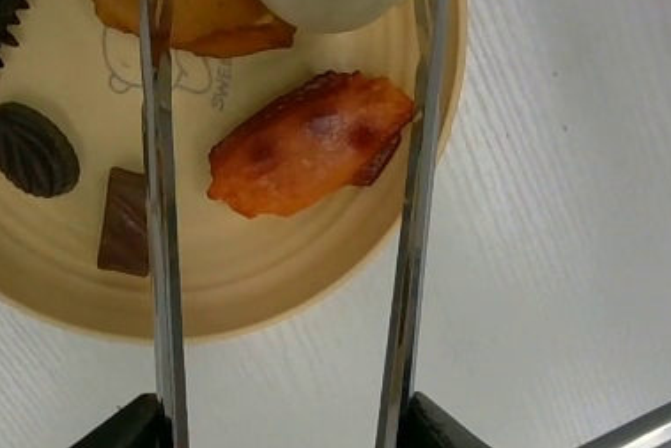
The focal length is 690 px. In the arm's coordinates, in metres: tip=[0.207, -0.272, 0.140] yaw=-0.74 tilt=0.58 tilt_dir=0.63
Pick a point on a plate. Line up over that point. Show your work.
Plate: pixel (250, 271)
Spot straight below the gripper: (245, 279)
Offset right in the image ~ 0.002 m
Offset up in the image ~ 0.003 m
Image right, in the arm's axes = (cos(yaw), sin(yaw)) = (cos(-0.74), sin(-0.74)) = (0.738, -0.674)
Image up, in the arm's axes = (-sin(yaw), cos(yaw)) = (0.674, 0.738)
Move = offset right * image right + offset up * image up = 0.002 * (0.738, -0.674) + 0.003 * (0.674, 0.738) = (0.003, 0.001) m
Goal = tip + move = (0.207, -0.272) + (0.003, 0.001) = (0.210, -0.271) m
Length of the move = sqrt(0.003**2 + 0.001**2) = 0.003 m
Lined up to begin with (within 0.02 m)? 0.003 < 0.02, so yes
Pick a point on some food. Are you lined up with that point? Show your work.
Food: pixel (328, 135)
Spot straight below the gripper: (245, 279)
Offset right in the image ~ 0.029 m
Offset up in the image ~ 0.053 m
Image right, in the arm's axes = (cos(yaw), sin(yaw)) = (cos(-0.74), sin(-0.74)) = (0.738, -0.674)
Image up, in the arm's axes = (-sin(yaw), cos(yaw)) = (0.674, 0.738)
Move = offset right * image right + offset up * image up = 0.029 * (0.738, -0.674) + 0.053 * (0.674, 0.738) = (0.057, 0.020) m
Goal = tip + move = (0.207, -0.272) + (0.057, 0.020) = (0.264, -0.252) m
Length of the move = sqrt(0.057**2 + 0.020**2) = 0.060 m
Lined up (within 0.02 m)? 0.060 >= 0.02, so no
